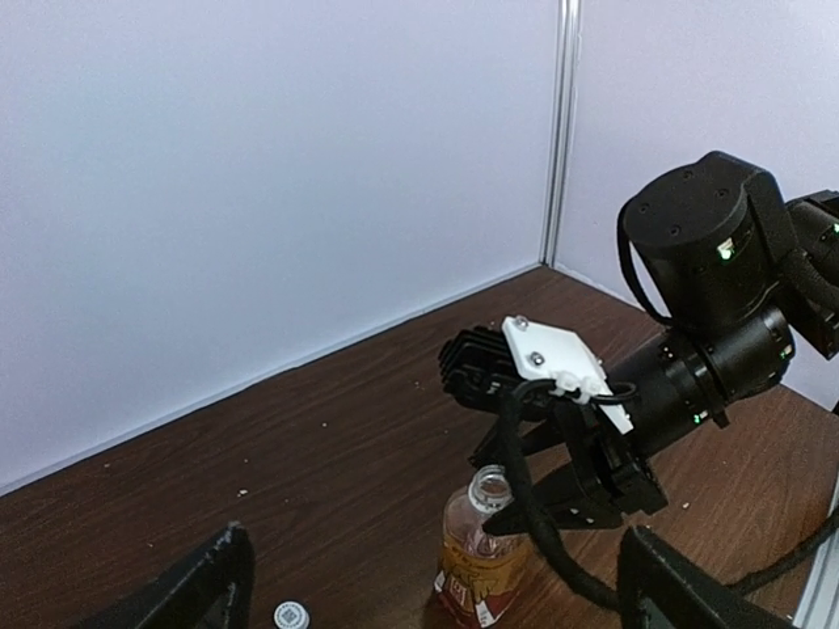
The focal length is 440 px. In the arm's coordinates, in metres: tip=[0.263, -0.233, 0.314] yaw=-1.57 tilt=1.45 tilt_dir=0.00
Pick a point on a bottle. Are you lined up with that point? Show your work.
Bottle: pixel (481, 564)
Spot straight below the gripper: below the image
Gap right in the image ≈ 0.030 m
Gap up in the image ≈ 0.090 m
Image right, in the arm's axes = (cos(yaw), sin(yaw)) = (cos(-1.57), sin(-1.57)) = (0.001, -1.000)
Image up, in the arm's axes = (-sin(yaw), cos(yaw)) = (1.000, 0.001)
Move = gap right * image right + gap up * image up = 0.030 * (0.001, -1.000) + 0.090 * (1.000, 0.001) = (0.090, -0.030) m
Target = tip + move = (0.263, -0.233) + (0.090, -0.030) = (0.353, -0.263) m
Distance to move = sqrt(0.090^2 + (-0.030)^2) = 0.095 m
Lined up (within 0.02 m)? 0.095 >= 0.02, so no
